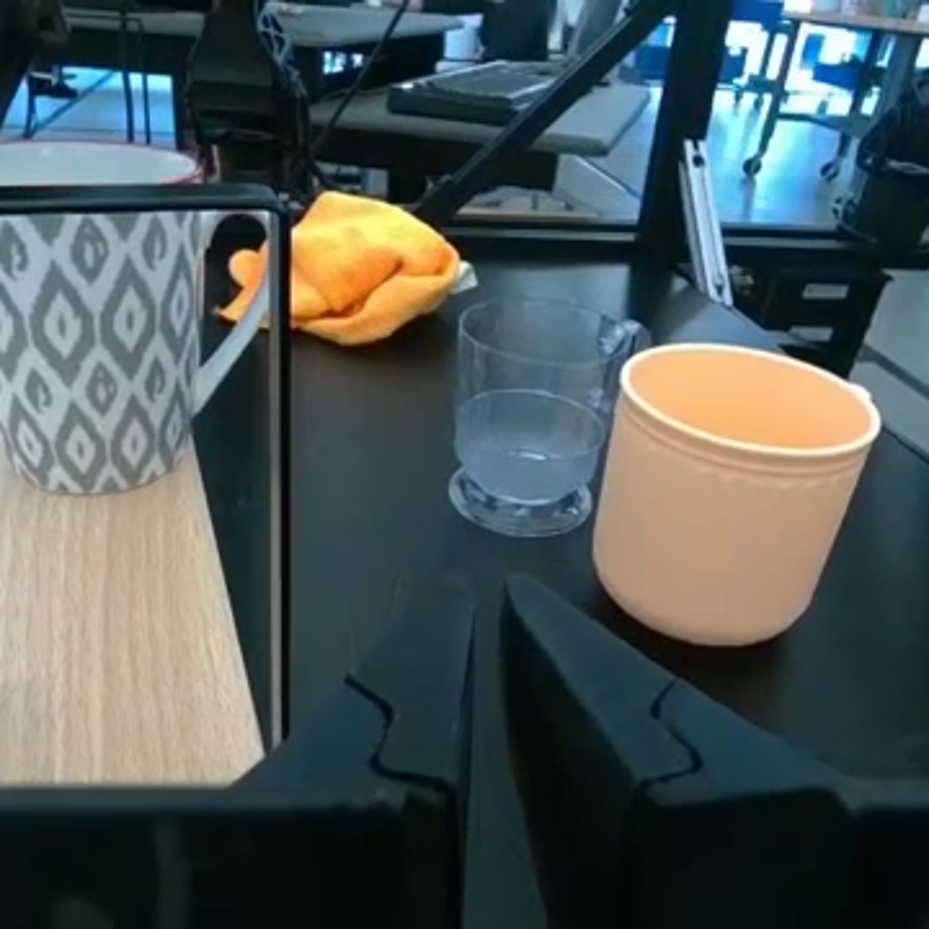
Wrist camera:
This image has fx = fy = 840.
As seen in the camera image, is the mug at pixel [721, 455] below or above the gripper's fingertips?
Above.

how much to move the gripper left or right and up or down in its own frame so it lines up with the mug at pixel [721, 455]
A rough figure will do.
Right: 0.09 meters, then down: 0.03 meters.

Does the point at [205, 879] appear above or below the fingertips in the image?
Below.

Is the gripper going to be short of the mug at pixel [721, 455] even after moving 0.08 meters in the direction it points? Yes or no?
Yes.

